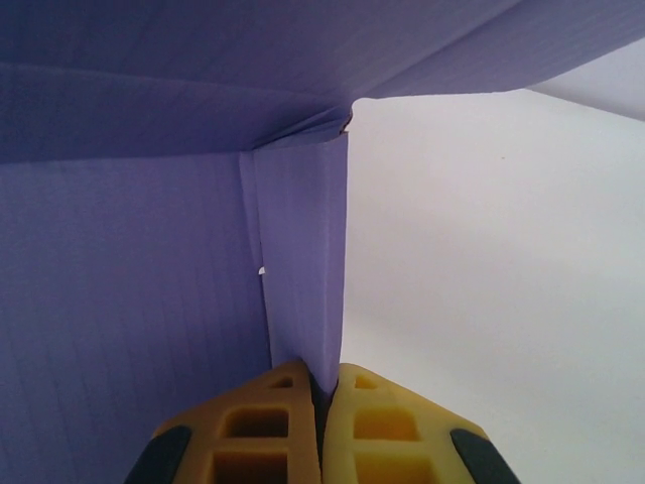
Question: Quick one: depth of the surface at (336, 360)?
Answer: 8.2cm.

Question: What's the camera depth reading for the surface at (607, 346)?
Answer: 28.7cm.

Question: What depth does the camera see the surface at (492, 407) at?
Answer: 26.8cm.

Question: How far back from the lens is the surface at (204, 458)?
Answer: 5.8cm.

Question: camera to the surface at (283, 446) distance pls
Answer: 6.1cm.

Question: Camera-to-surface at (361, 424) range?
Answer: 7.2cm.

